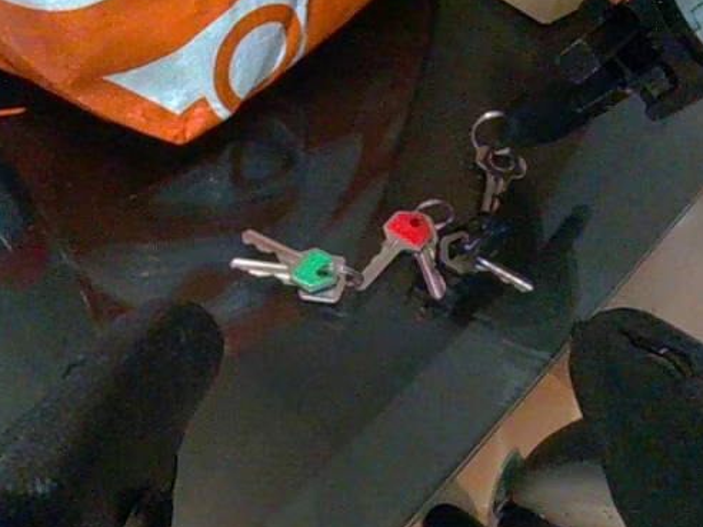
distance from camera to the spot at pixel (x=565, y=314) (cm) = 25.8
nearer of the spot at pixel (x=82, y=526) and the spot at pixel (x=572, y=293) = spot at pixel (x=82, y=526)
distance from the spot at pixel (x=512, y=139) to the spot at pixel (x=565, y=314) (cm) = 9.7
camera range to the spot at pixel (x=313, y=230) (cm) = 27.1
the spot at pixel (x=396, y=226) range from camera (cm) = 26.6
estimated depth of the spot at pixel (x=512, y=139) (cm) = 30.1
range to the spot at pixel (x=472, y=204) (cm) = 28.4
